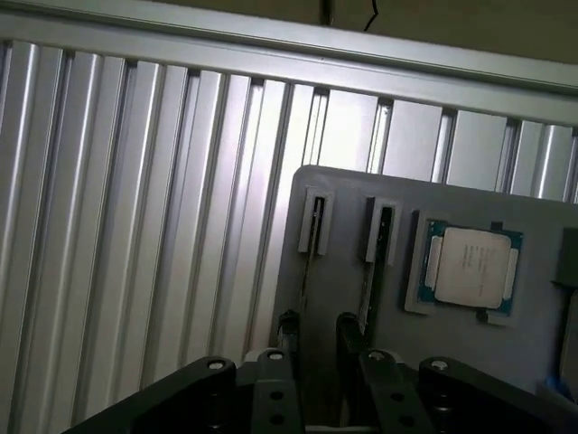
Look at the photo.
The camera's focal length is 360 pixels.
- I need the actual distance from the processor at pixel (470, 272) to the ram at pixel (315, 226), not the on-screen one. Roughly is fine.
- It comes to 9 cm.
- Which is closer to where the photo was taken from, the spot at (191, 371) or the ram at pixel (315, 226)?
- Pretty sure it's the spot at (191, 371).
- Checking: how far is the parts tray at pixel (349, 272) from my camera right now? Roughly is fine.
- 21 cm, roughly.
- What's the camera's distance to the processor at pixel (470, 272)? Roughly is fine.
- 19 cm, roughly.
- Estimate the true distance between the spot at (405, 213) and the parts tray at pixel (349, 272). Roughly is fine.
- Around 5 cm, point to point.
- How much distance lies between the spot at (292, 61) and the spot at (74, 181), point to point? Roughly is fine.
- Estimated: 16 cm.
- Camera distance of the spot at (405, 213)? Roughly is fine.
- Its depth is about 21 cm.
